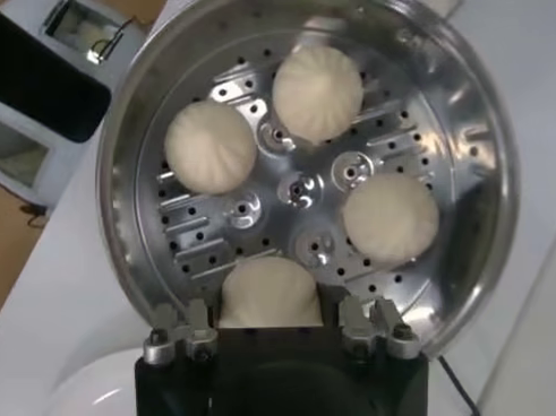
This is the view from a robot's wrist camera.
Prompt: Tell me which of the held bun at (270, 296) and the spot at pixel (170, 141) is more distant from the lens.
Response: The spot at pixel (170, 141)

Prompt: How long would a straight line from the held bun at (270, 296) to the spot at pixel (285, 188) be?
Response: Roughly 12.0 centimeters

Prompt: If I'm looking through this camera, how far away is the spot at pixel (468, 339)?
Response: Roughly 48.8 centimeters

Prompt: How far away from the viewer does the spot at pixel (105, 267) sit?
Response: Roughly 46.4 centimeters

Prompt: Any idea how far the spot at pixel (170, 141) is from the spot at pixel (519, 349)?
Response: Roughly 50.1 centimeters

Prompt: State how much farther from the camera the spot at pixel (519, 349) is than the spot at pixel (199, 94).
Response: Roughly 16.4 centimeters

